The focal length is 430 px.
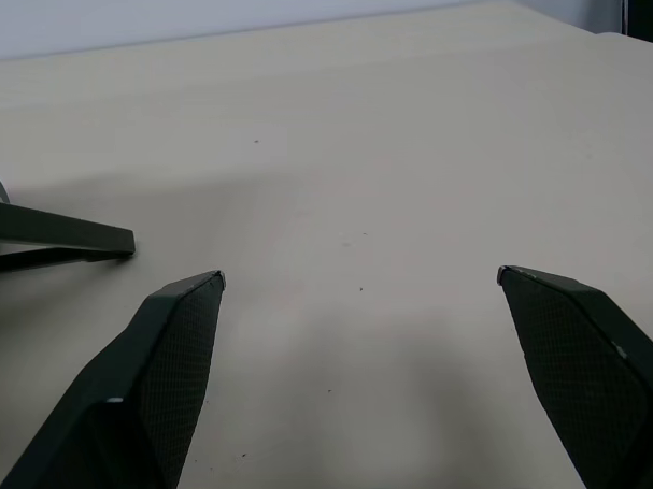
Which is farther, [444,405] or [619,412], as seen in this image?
[444,405]

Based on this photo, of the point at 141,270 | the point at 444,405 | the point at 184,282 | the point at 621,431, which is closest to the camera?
the point at 621,431

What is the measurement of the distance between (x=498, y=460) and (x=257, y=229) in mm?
133

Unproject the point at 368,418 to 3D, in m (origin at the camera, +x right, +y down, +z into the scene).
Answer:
(0.012, 0.051, 0.123)

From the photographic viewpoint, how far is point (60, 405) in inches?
2.27

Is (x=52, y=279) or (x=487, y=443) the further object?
(x=52, y=279)

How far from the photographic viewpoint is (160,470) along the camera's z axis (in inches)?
2.58

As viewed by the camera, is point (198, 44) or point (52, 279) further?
point (198, 44)

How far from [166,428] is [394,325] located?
9.3 cm

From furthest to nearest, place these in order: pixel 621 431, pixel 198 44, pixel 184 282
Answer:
pixel 198 44, pixel 184 282, pixel 621 431

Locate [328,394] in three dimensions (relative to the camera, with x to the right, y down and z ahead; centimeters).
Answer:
(0.1, 4.6, 12.9)

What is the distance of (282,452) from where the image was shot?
0.379 ft

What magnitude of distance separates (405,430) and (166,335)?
7.9 centimetres

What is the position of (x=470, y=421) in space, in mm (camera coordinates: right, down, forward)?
(40, 49, 117)

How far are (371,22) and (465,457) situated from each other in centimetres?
51.7

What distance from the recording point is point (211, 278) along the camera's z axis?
0.312ft

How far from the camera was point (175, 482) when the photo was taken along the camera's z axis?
0.234ft

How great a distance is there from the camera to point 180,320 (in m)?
0.075

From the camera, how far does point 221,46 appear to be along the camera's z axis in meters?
0.476

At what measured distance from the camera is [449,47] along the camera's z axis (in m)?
0.398

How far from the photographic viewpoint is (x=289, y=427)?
12.1 centimetres

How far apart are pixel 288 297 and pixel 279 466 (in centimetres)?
6.2

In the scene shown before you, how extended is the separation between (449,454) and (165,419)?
0.257 ft
